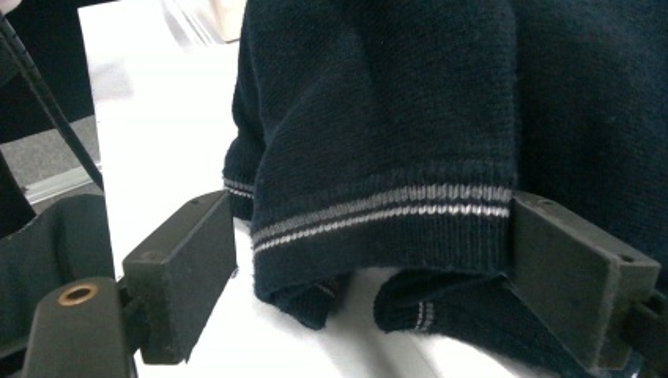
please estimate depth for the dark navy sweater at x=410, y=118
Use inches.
Close to 4.0 in.
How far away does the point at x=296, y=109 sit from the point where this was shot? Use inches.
It's about 4.9 in away.
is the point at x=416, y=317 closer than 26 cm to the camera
yes
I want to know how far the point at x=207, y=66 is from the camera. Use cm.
30.4 cm, roughly.
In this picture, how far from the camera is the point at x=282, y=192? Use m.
It's about 0.127 m away.
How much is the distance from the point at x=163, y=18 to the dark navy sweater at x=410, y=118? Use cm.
37.8 cm or so.
